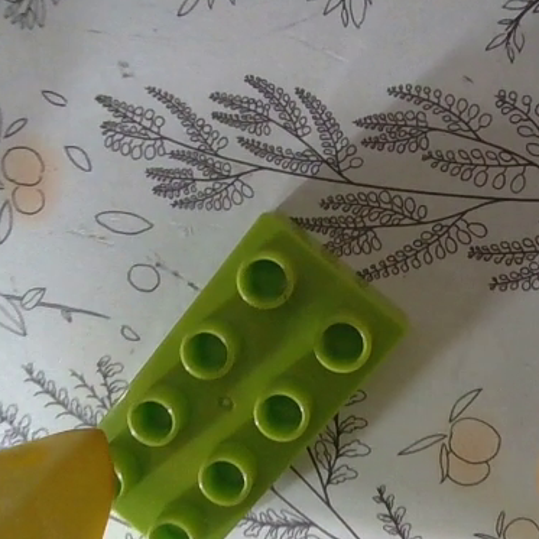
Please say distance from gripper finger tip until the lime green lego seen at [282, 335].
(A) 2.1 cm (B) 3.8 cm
A
